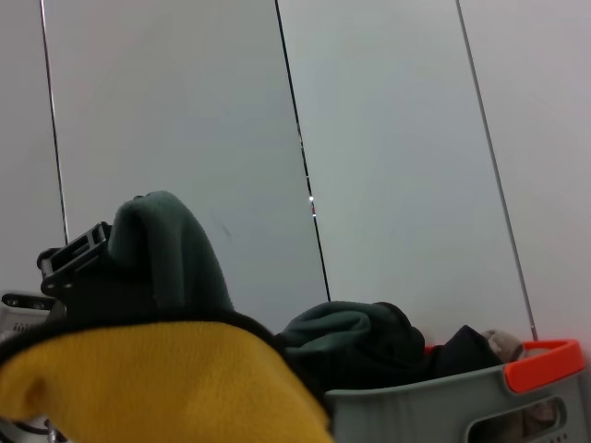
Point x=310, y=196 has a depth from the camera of 102 cm.
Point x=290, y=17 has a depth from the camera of 103 cm.
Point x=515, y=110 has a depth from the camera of 61 cm.
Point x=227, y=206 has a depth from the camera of 96 cm.
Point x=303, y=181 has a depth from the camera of 103 cm.
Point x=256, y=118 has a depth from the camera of 101 cm.
